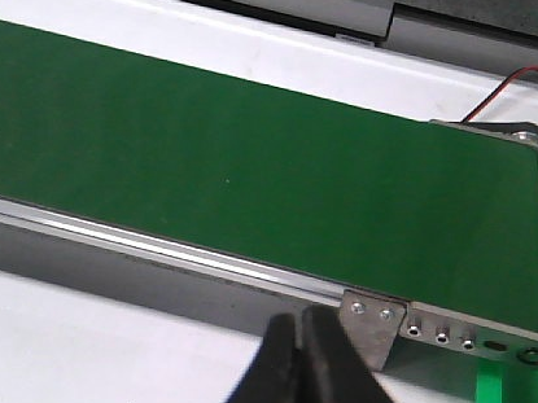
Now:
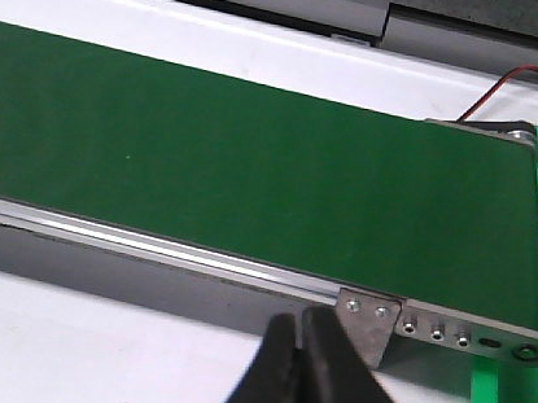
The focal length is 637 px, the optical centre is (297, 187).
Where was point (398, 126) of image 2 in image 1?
[402, 127]
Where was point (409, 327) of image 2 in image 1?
[413, 329]
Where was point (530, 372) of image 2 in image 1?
[536, 375]
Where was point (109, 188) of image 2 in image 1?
[112, 188]
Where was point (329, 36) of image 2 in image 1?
[334, 36]
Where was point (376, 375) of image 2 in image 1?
[378, 376]
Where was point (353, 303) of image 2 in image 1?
[357, 305]
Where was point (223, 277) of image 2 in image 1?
[225, 278]
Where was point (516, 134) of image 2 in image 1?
[521, 135]
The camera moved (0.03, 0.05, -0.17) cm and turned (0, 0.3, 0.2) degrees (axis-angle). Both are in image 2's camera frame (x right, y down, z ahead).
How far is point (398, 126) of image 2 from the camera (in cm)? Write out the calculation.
Same point in image 1: (402, 127)
Lens distortion: small
Corrected for the turn = (402, 127) rotated by (0, -0.3, -0.2) degrees = (398, 127)
Disparity in y = 127 - 126 = 1 px, too small to triangulate
Depth by eye ≈ 42.7 cm
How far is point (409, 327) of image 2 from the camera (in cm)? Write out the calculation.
Same point in image 1: (413, 329)
Lens distortion: small
Corrected for the turn = (413, 329) rotated by (0, -0.3, -0.2) degrees = (410, 328)
Disparity in x = 410 - 409 = 1 px, too small to triangulate
Depth by eye ≈ 33.5 cm
